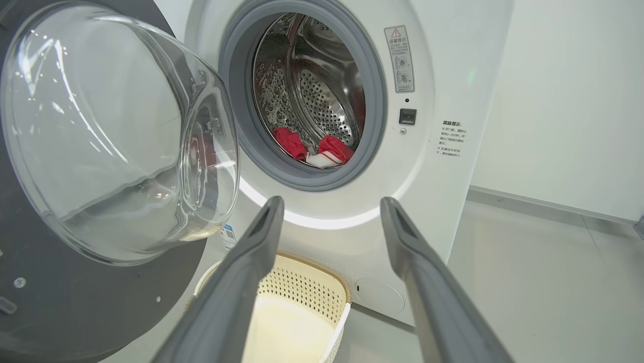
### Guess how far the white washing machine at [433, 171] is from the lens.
32.6 centimetres

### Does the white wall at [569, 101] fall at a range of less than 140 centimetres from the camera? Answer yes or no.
yes

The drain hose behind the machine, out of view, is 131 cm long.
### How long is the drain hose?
The drain hose is 131 cm long.

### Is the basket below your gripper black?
No, it's cream.

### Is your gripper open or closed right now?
It's open.

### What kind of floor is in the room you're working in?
A smooth, light grey floor.

